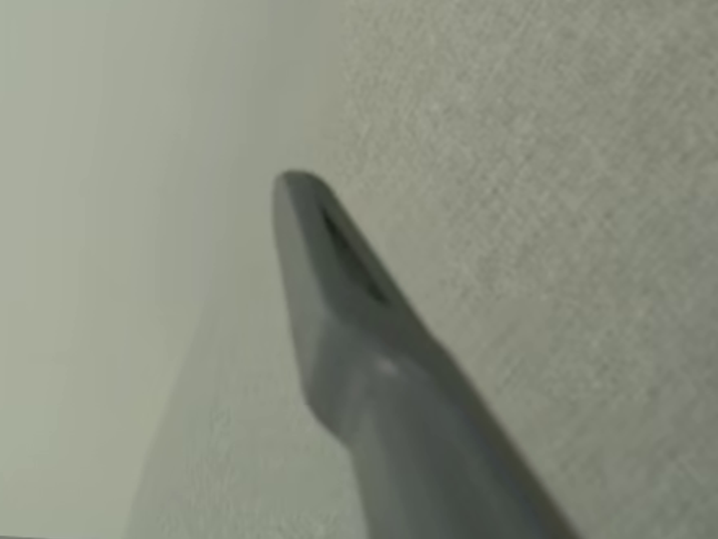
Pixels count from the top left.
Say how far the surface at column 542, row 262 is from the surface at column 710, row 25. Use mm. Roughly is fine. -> Just about 65 mm.
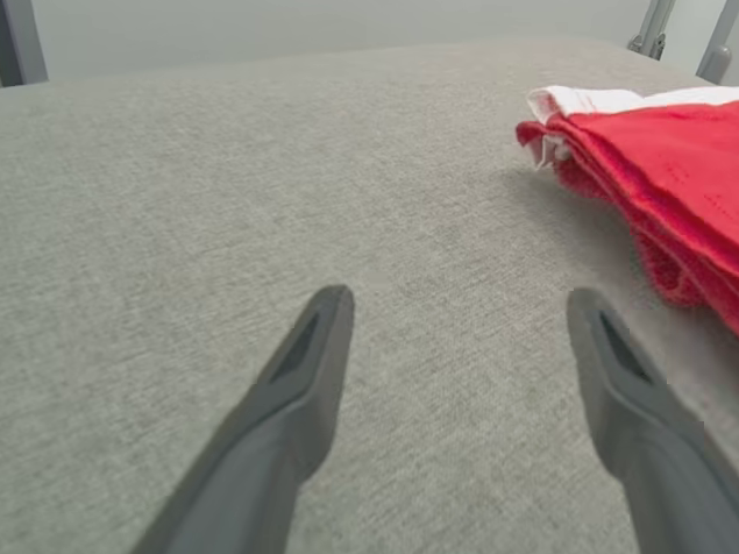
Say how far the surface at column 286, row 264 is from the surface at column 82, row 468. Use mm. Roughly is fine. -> Just about 79 mm.
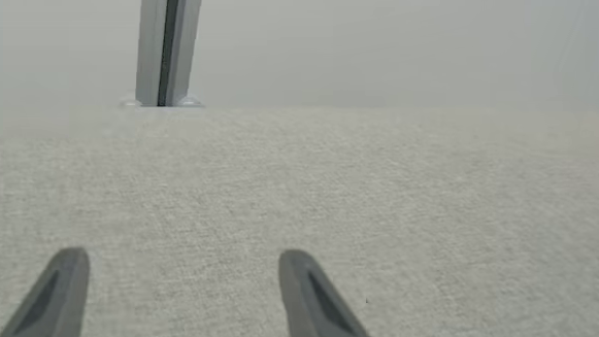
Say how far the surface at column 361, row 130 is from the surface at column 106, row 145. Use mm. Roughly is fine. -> Just about 158 mm.
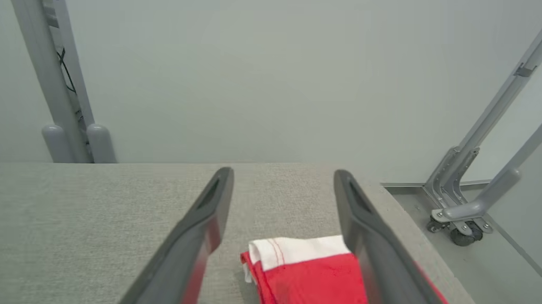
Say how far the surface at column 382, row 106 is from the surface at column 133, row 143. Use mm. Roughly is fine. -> Just about 585 mm.
